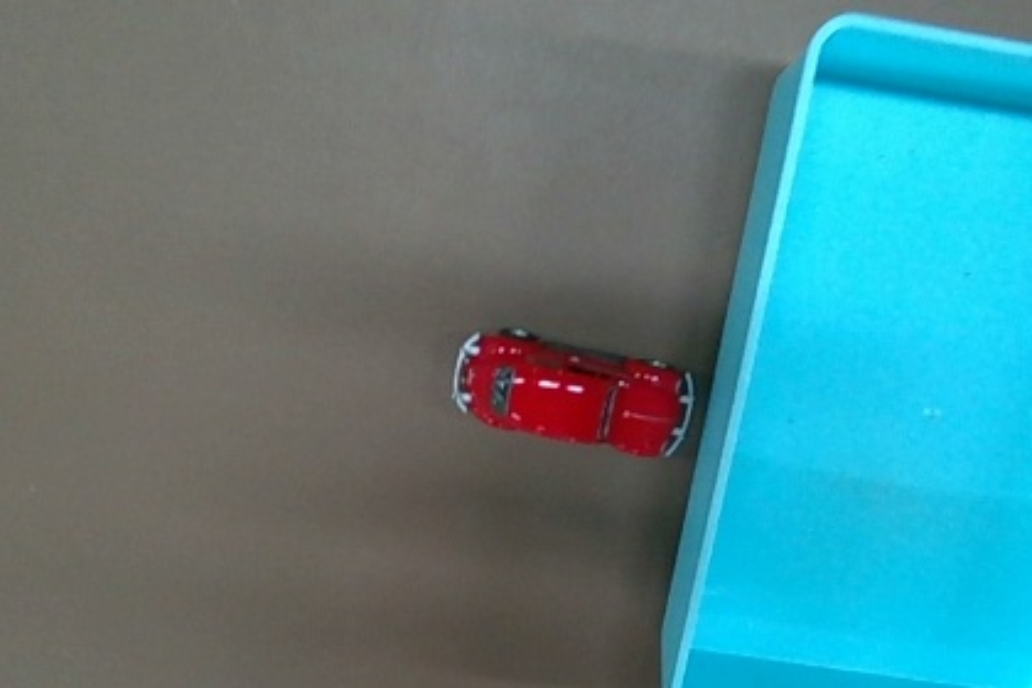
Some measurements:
**Edge to edge, how wide is the toy near <527, 382>?**
around 1.8 in

**Whats the length of the toy near <527, 382>**
around 4.6 in

